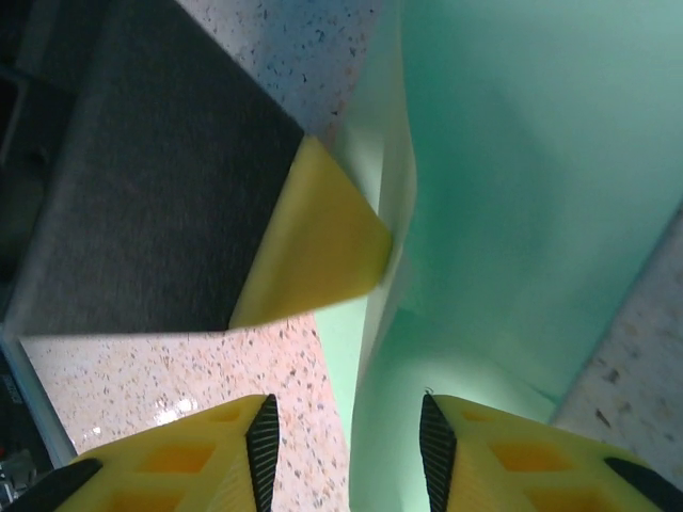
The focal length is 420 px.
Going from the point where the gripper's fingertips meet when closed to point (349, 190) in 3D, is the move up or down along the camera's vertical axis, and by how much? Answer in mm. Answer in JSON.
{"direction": "up", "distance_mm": 48}

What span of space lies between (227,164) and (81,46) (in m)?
0.029

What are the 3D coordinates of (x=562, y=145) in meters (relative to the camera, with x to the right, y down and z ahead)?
(0.053, -0.028, 0.100)

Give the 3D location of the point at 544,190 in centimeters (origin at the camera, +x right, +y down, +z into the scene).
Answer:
(5.0, -1.7, 10.3)

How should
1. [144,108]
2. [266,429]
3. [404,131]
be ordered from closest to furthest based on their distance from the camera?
[144,108]
[266,429]
[404,131]

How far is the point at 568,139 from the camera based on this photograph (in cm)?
10.0

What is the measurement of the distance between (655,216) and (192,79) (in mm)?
96

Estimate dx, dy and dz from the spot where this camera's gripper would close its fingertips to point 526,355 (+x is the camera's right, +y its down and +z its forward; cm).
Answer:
(4.5, -1.0, 1.3)

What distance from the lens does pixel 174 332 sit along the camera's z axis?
7.0cm

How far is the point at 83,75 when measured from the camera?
61mm

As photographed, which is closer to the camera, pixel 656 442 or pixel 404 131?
pixel 656 442

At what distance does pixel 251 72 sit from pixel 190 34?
12.3 cm

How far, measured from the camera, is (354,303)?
140 millimetres

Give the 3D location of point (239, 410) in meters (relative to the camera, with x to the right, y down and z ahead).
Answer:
(-0.020, 0.029, 0.081)

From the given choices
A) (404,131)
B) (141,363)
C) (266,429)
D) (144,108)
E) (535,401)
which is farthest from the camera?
(141,363)

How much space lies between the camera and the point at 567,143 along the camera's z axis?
100 mm

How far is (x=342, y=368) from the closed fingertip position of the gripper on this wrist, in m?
0.051

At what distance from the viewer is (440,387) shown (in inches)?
4.76

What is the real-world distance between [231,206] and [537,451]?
0.065m

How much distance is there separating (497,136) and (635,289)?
0.050 metres

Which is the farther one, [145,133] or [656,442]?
[656,442]

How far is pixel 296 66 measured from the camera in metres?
0.158

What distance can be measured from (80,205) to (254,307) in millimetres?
31

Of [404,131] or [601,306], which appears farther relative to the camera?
[404,131]

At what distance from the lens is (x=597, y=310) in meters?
0.096

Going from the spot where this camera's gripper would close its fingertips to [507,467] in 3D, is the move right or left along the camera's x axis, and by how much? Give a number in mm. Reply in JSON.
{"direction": "right", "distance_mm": 26}

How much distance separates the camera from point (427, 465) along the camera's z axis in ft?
0.292
